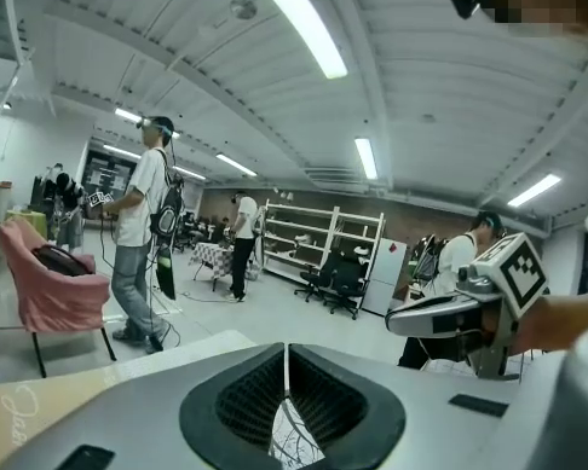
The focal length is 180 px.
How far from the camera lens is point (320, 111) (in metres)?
2.405

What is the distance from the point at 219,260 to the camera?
2547 mm

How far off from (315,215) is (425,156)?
2.687 meters

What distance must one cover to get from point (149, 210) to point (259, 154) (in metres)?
3.719

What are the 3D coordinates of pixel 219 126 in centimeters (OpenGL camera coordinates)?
(-140.7, 216.3, -319.0)

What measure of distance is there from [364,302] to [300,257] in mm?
1847

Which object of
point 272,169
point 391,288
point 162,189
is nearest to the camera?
point 162,189

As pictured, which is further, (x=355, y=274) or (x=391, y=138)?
(x=355, y=274)

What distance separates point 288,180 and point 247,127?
2.126 m

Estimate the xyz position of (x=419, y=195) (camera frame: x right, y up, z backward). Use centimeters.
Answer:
(283.7, 96.0, -375.8)

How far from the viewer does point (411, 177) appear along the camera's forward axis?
3.340 metres

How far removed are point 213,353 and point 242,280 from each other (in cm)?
228.3

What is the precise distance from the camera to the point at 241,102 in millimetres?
2446

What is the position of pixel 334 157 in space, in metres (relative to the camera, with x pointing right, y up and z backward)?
(0.840, 1.609, -3.673)

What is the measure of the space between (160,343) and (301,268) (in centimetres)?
378.3

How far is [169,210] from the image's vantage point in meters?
1.027

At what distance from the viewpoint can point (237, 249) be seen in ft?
8.082

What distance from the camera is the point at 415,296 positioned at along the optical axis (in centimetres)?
311.4

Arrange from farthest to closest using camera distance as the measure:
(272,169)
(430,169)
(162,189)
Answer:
(272,169), (430,169), (162,189)

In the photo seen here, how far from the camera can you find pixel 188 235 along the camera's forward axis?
5283mm

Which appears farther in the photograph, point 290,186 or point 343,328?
point 290,186

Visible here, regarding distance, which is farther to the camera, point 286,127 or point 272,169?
point 272,169

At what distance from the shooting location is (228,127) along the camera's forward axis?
3.212 meters
